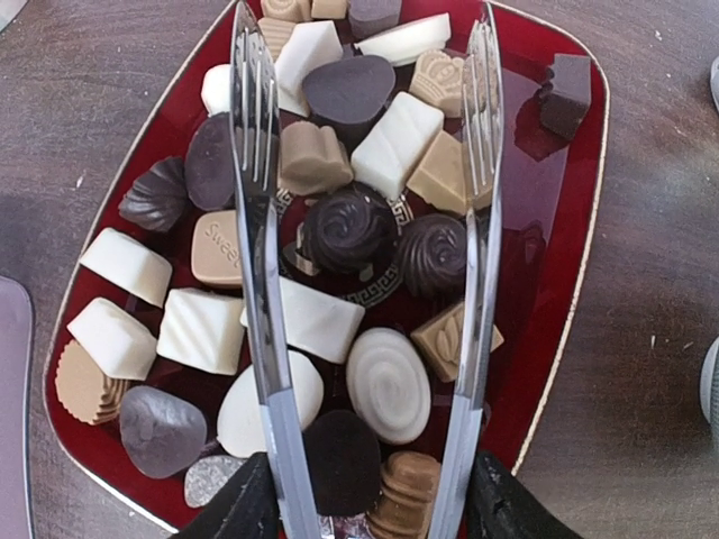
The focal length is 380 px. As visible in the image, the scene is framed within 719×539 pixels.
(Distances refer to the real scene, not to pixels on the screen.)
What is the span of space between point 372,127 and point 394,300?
0.059 m

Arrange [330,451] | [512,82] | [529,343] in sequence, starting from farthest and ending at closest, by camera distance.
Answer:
[512,82] > [529,343] > [330,451]

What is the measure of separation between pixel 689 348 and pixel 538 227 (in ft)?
0.310

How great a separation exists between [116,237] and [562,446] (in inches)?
6.98

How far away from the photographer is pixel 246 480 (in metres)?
0.075

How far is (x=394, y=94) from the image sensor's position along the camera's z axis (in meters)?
0.128

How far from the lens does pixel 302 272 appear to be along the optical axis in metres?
0.131

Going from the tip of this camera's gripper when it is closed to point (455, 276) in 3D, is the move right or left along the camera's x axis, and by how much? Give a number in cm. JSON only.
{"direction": "right", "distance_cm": 2.6}

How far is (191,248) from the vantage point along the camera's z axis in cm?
13.1

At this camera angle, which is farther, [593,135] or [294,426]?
[593,135]

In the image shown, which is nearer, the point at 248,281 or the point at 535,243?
the point at 248,281

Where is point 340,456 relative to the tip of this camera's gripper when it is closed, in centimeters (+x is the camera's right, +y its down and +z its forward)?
(-0.9, 0.0, 0.8)

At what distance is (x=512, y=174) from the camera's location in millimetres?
138

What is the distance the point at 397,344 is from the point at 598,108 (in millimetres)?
121

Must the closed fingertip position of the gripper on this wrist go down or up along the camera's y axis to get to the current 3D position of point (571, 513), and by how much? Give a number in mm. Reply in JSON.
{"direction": "down", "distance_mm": 44}

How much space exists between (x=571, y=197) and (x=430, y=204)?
5.6 centimetres

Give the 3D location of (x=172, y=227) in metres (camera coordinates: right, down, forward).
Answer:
(-0.067, -0.014, 0.121)

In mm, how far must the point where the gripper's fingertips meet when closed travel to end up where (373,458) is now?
9

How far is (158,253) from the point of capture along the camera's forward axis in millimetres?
130

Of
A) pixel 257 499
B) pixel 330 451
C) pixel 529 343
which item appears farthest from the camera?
pixel 529 343

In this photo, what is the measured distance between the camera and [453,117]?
132 mm

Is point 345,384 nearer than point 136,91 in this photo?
Yes

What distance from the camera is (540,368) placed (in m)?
0.109

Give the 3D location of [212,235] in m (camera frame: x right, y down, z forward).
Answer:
(-0.052, -0.011, 0.122)

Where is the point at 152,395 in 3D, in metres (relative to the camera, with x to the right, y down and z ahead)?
(-0.069, 0.042, 0.106)

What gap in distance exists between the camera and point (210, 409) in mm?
117

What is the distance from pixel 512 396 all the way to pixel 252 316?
9.0 cm
